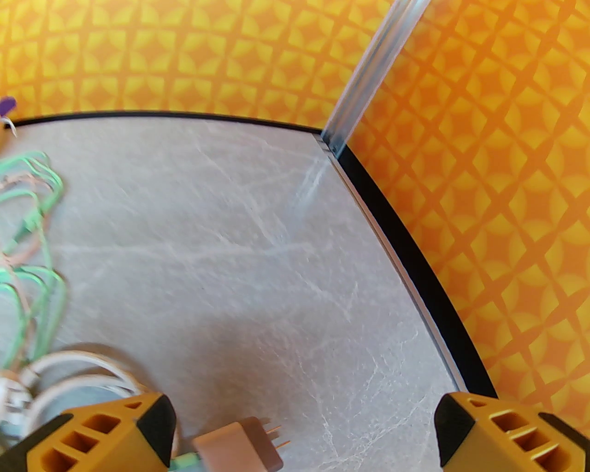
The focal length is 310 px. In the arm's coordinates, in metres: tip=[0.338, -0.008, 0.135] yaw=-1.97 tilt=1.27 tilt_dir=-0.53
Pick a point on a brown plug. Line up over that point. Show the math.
Brown plug: pixel (237, 444)
Going straight down, the gripper lands at: (237, 441)
Offset right in the image ≈ 0.000 m
Offset up in the image ≈ -0.002 m
Image right, in the arm's axes = (cos(yaw), sin(yaw)) = (cos(-1.97), sin(-1.97)) = (-0.389, -0.921)
Image up, in the arm's axes = (-sin(yaw), cos(yaw)) = (0.921, -0.389)
Move = offset right · image right + offset up · image up = 0.000 · (-0.389, -0.921) + (-0.002) · (0.921, -0.389) = (-0.002, 0.001) m
Goal = tip + move = (0.338, -0.008) + (-0.002, 0.001) = (0.336, -0.007) m
Distance to move = √((-0.002)² + 0.001²) = 0.002 m
Already lined up (within 0.02 m)? 0.002 < 0.02, so yes
